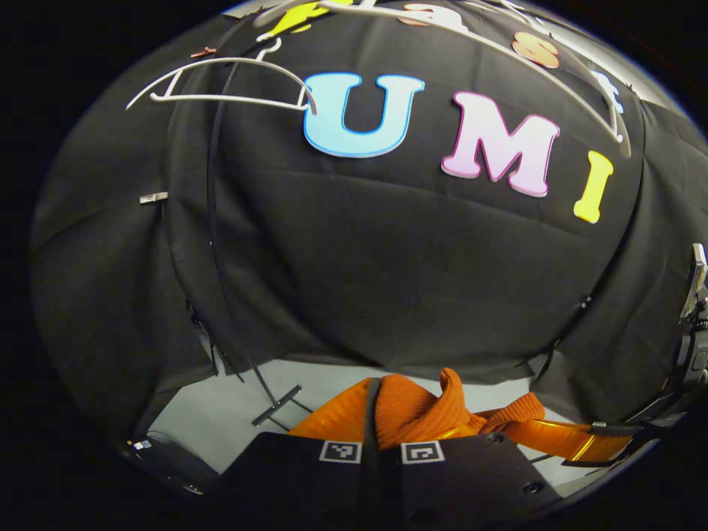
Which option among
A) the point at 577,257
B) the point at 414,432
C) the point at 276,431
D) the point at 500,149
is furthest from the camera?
the point at 276,431

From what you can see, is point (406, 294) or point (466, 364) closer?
point (406, 294)

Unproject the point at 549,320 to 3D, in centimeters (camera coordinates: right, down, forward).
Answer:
(77.5, 25.2, 69.9)

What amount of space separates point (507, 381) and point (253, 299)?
1.21m

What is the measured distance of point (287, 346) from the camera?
0.96 metres

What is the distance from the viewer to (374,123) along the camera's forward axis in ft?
1.71

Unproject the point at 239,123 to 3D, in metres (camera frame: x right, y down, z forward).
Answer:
(-0.361, -0.479, 0.537)

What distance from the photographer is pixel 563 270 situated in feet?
1.93

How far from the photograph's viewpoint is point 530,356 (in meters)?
0.81

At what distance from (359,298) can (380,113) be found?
24.61 inches

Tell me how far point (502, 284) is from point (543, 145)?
0.52 meters

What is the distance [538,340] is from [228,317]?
1328 mm

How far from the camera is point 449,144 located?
0.51 meters

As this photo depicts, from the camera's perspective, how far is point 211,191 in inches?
16.01

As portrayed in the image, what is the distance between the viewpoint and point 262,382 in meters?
0.71

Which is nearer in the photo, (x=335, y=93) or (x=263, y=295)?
(x=335, y=93)

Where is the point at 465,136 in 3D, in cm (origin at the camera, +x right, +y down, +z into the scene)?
(27.7, -38.8, 48.8)

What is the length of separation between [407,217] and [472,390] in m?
0.93

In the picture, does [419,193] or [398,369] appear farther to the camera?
[398,369]

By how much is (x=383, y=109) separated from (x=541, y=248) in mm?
658

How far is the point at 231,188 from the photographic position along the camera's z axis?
0.64 m

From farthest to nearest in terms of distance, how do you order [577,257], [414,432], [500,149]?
[577,257] → [500,149] → [414,432]

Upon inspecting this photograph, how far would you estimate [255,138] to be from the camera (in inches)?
21.92
